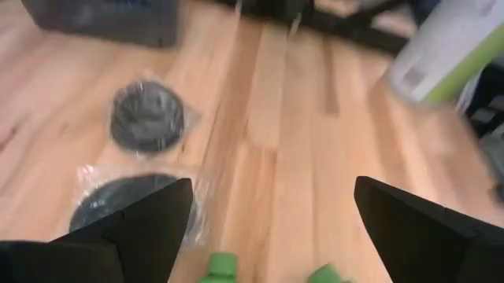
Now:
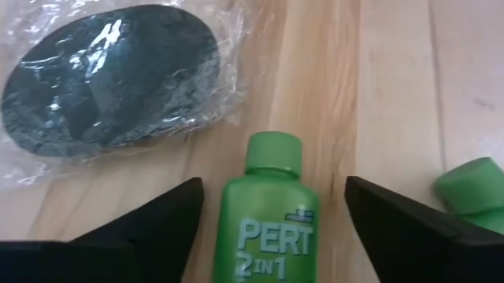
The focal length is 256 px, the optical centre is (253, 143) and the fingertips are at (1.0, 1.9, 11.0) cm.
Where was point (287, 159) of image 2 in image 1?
[229, 268]
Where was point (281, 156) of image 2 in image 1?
[226, 267]
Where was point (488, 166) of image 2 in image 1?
[325, 270]
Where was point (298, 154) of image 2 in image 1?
[235, 264]
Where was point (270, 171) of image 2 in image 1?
[220, 274]
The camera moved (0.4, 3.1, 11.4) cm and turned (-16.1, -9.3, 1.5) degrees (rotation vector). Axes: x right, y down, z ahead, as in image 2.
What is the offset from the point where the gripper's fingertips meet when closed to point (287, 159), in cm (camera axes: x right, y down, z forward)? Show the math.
Match in image 1: (229, 268)
Lens distortion: small, but the parallax is too slight for a reliable depth
Depth by eye ≈ 9.4 cm
Right of the camera = (x - centre x) · depth / focal length = (287 - 253) · 9.4 / 256 = 1.2 cm
Down from the camera = (y - centre y) · depth / focal length = (159 - 143) · 9.4 / 256 = 0.6 cm
Offset = (right, down, depth) - fingertips = (1.2, 0.6, 9.4) - (1.0, 1.9, 11.0) = (0.2, -1.3, -1.6) cm
If I closed now, would that point be between the fingertips? maybe
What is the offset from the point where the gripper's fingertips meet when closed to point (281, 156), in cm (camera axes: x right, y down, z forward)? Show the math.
Match in image 1: (226, 267)
Lens distortion: small
With the camera's turn undone = (226, 267) rotated by (16.1, 9.3, -1.5) degrees = (271, 187)
Shift in y = 187 - 156 = 31 px
Pixels from centre = 187 - 143 = 44 px
Depth = (focal length · move down - pixels from centre · move ahead) / shift = (256 · 3.1 - 44 · 11.4) / 31 = (793.6 - 501.6) / 31 = 292 / 31 = 9.4 cm
Right of the camera = (x - centre x) · depth / focal length = (281 - 253) · 9.4 / 256 = 1.0 cm
Down from the camera = (y - centre y) · depth / focal length = (156 - 143) · 9.4 / 256 = 0.5 cm
Offset = (right, down, depth) - fingertips = (1.0, 0.5, 9.4) - (1.0, 1.9, 11.0) = (0.0, -1.4, -1.6) cm
If I closed now, would that point be between the fingertips? no
